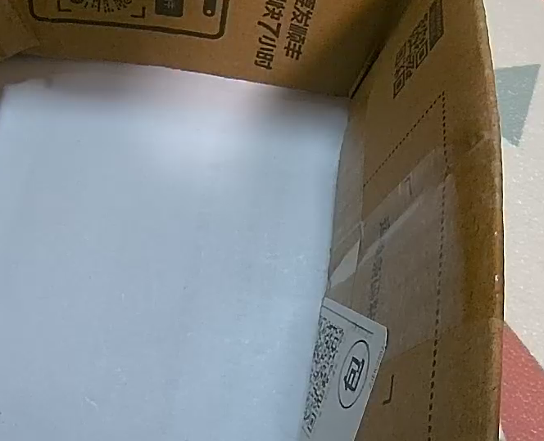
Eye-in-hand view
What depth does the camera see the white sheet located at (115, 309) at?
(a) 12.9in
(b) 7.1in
b
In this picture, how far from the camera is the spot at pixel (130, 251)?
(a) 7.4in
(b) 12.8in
a
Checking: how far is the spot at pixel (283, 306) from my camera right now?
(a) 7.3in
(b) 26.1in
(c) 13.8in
a
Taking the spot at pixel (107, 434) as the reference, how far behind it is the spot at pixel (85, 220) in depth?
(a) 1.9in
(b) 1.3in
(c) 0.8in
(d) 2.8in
b
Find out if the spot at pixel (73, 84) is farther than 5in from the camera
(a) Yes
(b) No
a
